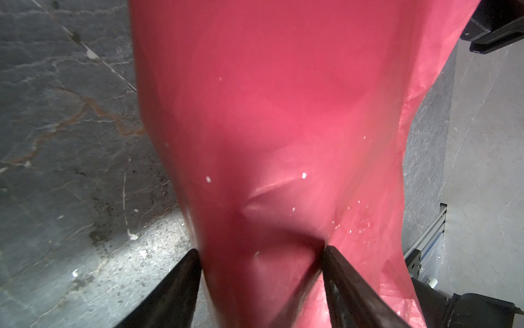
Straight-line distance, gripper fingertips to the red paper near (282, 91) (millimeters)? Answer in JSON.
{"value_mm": 80}
